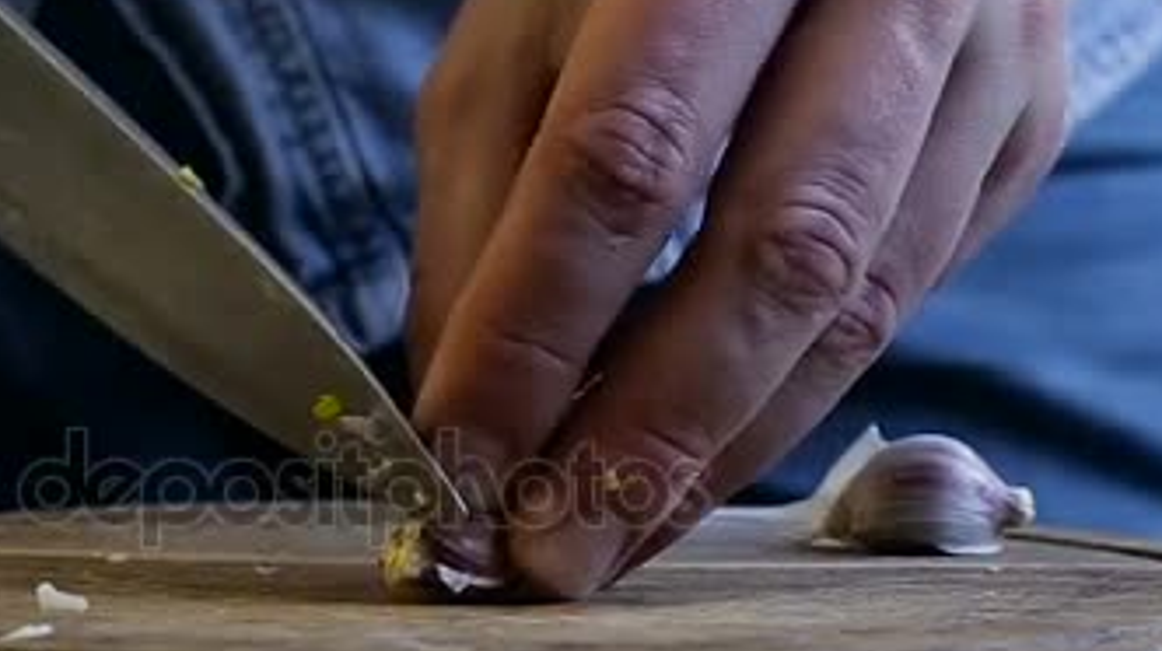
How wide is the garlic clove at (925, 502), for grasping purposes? In reality, the garlic clove at (925, 502) is 0.6 inches wide.
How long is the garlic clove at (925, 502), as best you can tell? The longest visible dimension of the garlic clove at (925, 502) is 1.1 inches.
